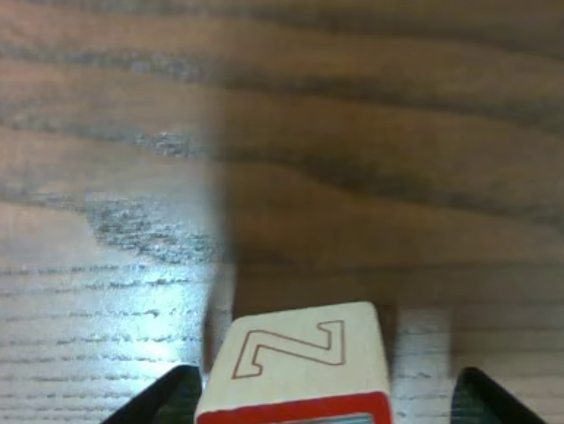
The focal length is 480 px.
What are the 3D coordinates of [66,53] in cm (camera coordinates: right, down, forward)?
(-3.9, -2.9, 9.0)

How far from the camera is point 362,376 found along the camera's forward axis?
71 mm

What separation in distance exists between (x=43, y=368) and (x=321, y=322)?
0.064 meters

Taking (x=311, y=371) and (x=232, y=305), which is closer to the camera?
(x=311, y=371)

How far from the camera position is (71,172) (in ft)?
0.312

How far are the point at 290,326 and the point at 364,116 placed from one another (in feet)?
0.136

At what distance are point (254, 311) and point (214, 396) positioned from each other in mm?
28

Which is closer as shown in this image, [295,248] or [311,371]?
[311,371]

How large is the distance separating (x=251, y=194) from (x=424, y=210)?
3.4 centimetres

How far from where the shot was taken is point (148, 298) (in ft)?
0.330

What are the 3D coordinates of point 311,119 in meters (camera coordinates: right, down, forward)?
(0.006, -0.017, 0.088)

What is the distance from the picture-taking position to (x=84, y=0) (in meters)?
0.087

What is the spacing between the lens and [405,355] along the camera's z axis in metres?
0.099

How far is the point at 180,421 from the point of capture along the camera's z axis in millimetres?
85

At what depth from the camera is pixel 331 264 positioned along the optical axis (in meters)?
0.095

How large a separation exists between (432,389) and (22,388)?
0.091 m

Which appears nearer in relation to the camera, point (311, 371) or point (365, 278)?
point (311, 371)

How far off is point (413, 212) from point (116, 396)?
0.076 meters

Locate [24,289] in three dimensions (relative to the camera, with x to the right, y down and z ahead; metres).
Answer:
(-0.053, 0.016, 0.103)

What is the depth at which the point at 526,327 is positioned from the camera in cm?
9.4

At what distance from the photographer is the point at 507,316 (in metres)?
0.094
